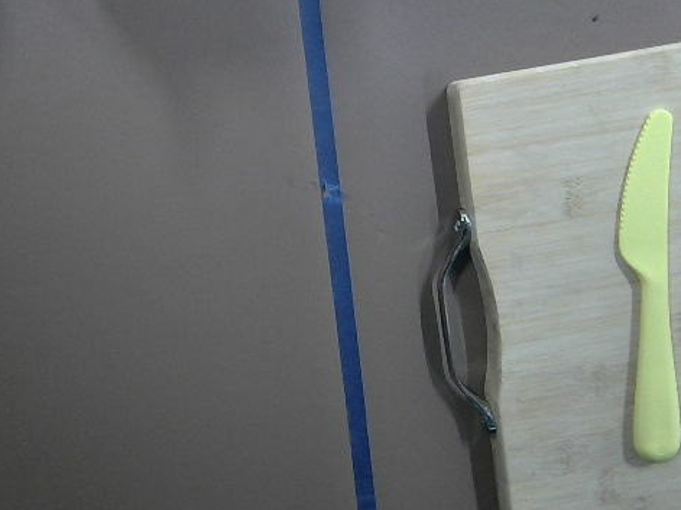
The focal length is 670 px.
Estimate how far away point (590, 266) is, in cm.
31.8
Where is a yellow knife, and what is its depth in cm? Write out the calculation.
Location: (645, 195)
Opposite edges: (643, 126), (652, 460)
Apparent size = √((652 − 643)² + (460 − 126)²) = 334 px
Real size ≈ 16.3 cm
Depth = focal length × real size ÷ apparent size = 670 × 16.3 ÷ 334 = 32.7 cm
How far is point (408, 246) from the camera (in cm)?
33.0
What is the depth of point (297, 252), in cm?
32.9
